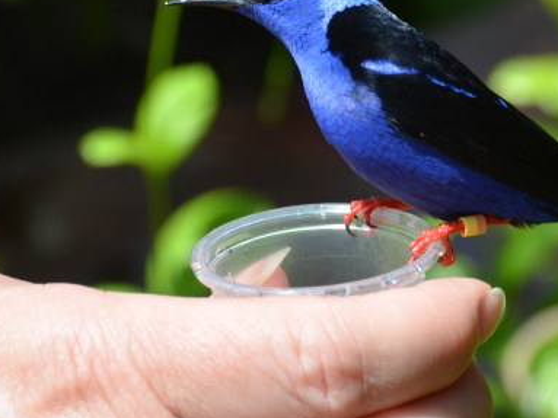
Q: Where along the depth axis is the blue bird, counting from the camera? Tell me briefly.
A: Looks like 44.6 cm.
Q: Does pixel (367, 251) sit beyond the 30 cm mark from the camera? Return a boolean.
A: True
Q: I'm wondering how far the clear plastic dish at (313, 252) is from the blue bird at (423, 114). Answer in a sentence.
A: They're about 7.7 cm apart.
Q: Any idea how far pixel (0, 342) is from pixel (369, 335)? Tell me briefly.
A: Close to 7.7 cm.
Q: How far does the camera sit from pixel (0, 342)? Tell me briefly.
A: Somewhere near 46.3 cm.
Q: The clear plastic dish is how far from the camera? Tell me briefly.
A: 51.0 cm or so.
